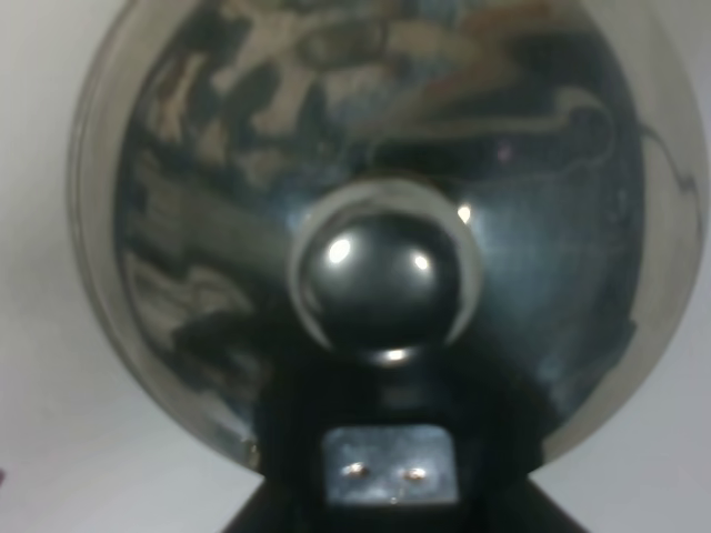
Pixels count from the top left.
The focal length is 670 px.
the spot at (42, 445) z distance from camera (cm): 21
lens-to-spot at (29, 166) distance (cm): 16
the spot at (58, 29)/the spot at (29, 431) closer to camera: spot at (58, 29)
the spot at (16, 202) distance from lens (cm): 16
